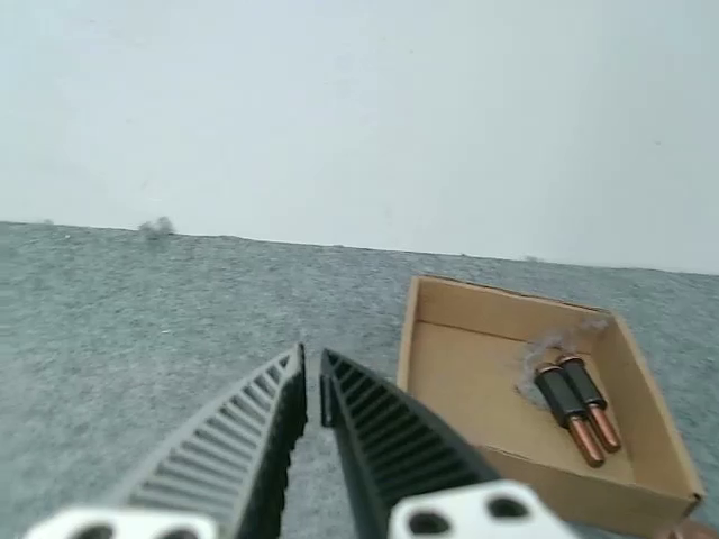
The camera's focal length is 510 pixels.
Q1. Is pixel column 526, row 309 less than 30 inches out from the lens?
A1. yes

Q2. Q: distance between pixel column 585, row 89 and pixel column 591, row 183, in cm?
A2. 8.9 centimetres

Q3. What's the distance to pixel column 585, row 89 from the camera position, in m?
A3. 0.412 metres

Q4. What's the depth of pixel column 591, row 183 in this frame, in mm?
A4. 463 millimetres

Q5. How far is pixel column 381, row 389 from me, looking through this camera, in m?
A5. 0.109 metres

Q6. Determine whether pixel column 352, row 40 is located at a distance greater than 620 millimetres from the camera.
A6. no

